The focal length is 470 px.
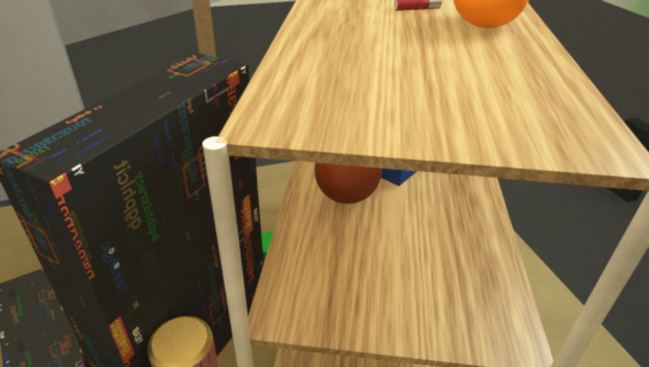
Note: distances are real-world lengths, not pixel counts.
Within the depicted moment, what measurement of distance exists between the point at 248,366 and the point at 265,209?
15.39 inches

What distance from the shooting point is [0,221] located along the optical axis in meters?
0.700

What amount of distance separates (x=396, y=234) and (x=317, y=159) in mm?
218

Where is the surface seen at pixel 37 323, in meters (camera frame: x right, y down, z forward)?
(-0.292, 0.143, 0.478)

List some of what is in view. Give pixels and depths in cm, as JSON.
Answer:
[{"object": "battery", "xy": [416, 4], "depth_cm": 42.9}]

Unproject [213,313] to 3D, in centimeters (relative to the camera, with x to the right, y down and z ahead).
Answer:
(-11.6, 13.6, 49.1)

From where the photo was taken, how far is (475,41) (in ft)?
1.222

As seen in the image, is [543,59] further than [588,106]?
Yes

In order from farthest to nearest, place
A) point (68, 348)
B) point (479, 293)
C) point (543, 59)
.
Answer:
1. point (68, 348)
2. point (479, 293)
3. point (543, 59)

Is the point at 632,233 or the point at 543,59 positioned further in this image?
the point at 543,59

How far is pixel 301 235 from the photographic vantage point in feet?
1.428

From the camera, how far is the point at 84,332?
1.266 feet

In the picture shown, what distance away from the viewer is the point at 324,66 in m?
0.327

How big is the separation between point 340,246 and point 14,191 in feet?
0.826

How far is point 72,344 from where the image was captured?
460 millimetres

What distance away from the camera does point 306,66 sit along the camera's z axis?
0.326 meters

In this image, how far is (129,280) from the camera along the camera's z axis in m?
0.358

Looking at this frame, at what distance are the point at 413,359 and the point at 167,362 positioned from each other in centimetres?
19.4
